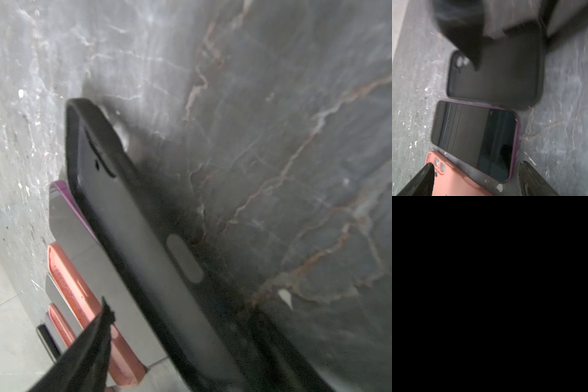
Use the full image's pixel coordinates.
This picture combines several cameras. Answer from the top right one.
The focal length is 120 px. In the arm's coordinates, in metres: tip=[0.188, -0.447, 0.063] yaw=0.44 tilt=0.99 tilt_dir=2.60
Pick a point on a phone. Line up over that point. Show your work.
Phone: pixel (476, 139)
Going straight down, the gripper lands at: (502, 163)
Offset right in the picture ≈ -0.038 m
Offset up in the picture ≈ 0.023 m
Picture right, in the arm's axes = (cos(yaw), sin(yaw)) = (cos(0.44), sin(0.44)) = (0.905, 0.426)
Picture up, in the arm's axes = (-sin(yaw), cos(yaw)) = (-0.426, 0.905)
Move = offset right × picture right + offset up × picture up = -0.038 × (0.905, 0.426) + 0.023 × (-0.426, 0.905) = (-0.044, 0.005) m
New position = tip + move = (0.188, -0.447) + (-0.044, 0.005) = (0.144, -0.442) m
Distance to move = √((-0.044)² + 0.005²) = 0.044 m
Already lined up (within 0.02 m)? 0.044 ≥ 0.02, so no
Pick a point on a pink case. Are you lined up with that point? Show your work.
Pink case: pixel (463, 192)
Going straight down, the gripper lands at: (502, 163)
Offset right in the picture ≈ -0.062 m
Offset up in the picture ≈ -0.037 m
Picture right, in the arm's axes = (cos(yaw), sin(yaw)) = (cos(0.44), sin(0.44)) = (0.905, 0.426)
Picture up, in the arm's axes = (-sin(yaw), cos(yaw)) = (-0.426, 0.905)
Move = offset right × picture right + offset up × picture up = -0.062 × (0.905, 0.426) + (-0.037) × (-0.426, 0.905) = (-0.040, -0.060) m
New position = tip + move = (0.188, -0.447) + (-0.040, -0.060) = (0.148, -0.507) m
Distance to move = √((-0.040)² + (-0.060)²) = 0.072 m
Lined up (within 0.02 m)? 0.072 ≥ 0.02, so no
